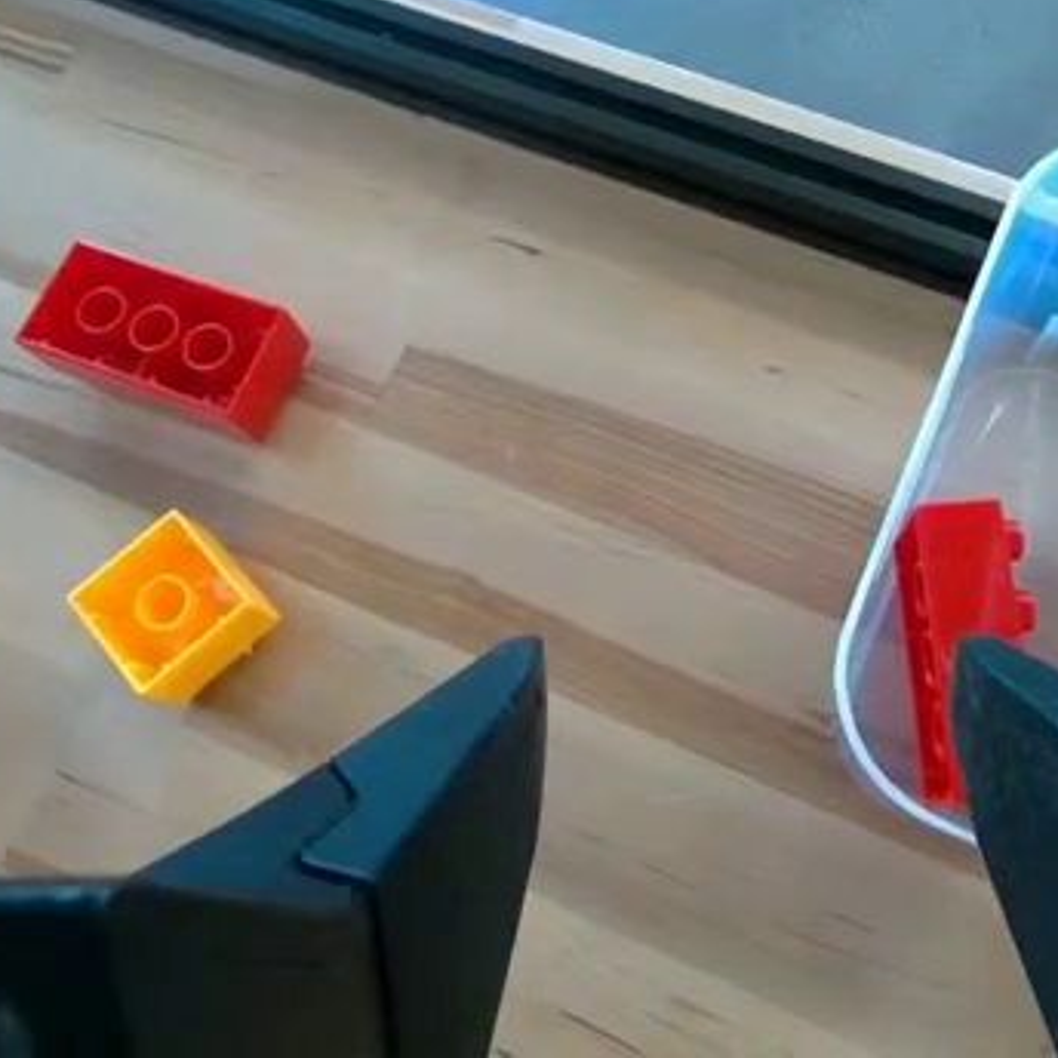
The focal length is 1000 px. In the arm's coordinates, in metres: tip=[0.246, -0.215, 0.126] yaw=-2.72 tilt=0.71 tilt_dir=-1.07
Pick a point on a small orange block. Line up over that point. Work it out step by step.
Small orange block: at (176, 613)
Spot straight below the gripper: (749, 783)
Gap right in the picture ~ -0.135 m
Gap up in the picture ~ 0.037 m
Picture right, in the arm's axes = (cos(yaw), sin(yaw)) = (cos(-2.72), sin(-2.72)) = (-0.912, -0.409)
Picture up, in the arm's axes = (-sin(yaw), cos(yaw)) = (0.409, -0.912)
Move = gap right * picture right + gap up * picture up = -0.135 * (-0.912, -0.409) + 0.037 * (0.409, -0.912) = (0.138, 0.021) m
Target = tip + move = (0.246, -0.215) + (0.138, 0.021) = (0.384, -0.194) m
Distance to move = sqrt(0.138**2 + 0.021**2) = 0.140 m
Lined up before the move (within 0.02 m)? 0.140 >= 0.02, so no
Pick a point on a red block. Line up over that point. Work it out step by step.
Red block: at (186, 346)
Spot straight below the gripper: (749, 783)
Gap right in the picture ~ -0.141 m
Gap up in the picture ~ 0.105 m
Picture right, in the arm's axes = (cos(yaw), sin(yaw)) = (cos(-2.72), sin(-2.72)) = (-0.912, -0.409)
Picture up, in the arm's axes = (-sin(yaw), cos(yaw)) = (0.409, -0.912)
Move = gap right * picture right + gap up * picture up = -0.141 * (-0.912, -0.409) + 0.105 * (0.409, -0.912) = (0.172, -0.038) m
Target = tip + move = (0.246, -0.215) + (0.172, -0.038) = (0.418, -0.253) m
Distance to move = sqrt(0.172**2 + (-0.038)**2) = 0.176 m
Lined up before the move (within 0.02 m)? 0.176 >= 0.02, so no
